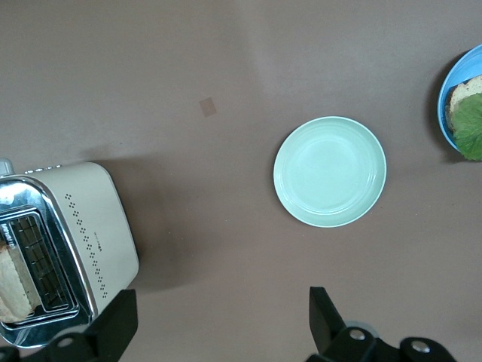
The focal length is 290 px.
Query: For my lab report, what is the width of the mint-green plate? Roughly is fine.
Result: Approximately 20 cm.
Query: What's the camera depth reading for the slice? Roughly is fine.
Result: Approximately 39 cm.
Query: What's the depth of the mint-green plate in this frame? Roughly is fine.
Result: Approximately 53 cm.
